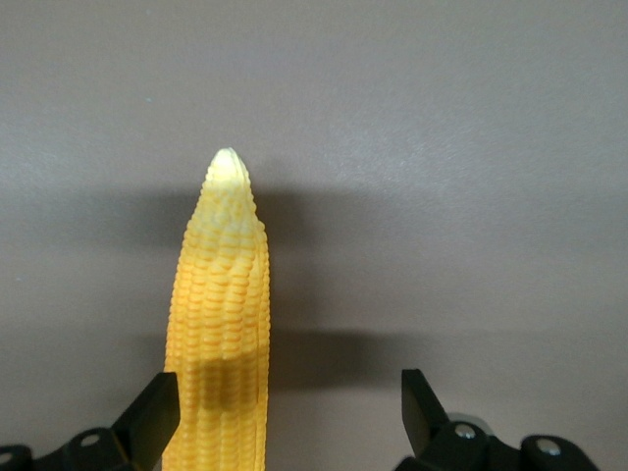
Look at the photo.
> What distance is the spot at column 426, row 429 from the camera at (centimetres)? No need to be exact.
11 cm
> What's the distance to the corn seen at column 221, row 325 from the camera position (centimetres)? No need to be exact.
16 cm
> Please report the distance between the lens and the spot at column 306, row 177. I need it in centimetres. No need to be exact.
18 cm
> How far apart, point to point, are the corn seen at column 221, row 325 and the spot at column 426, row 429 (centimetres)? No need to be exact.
9 cm
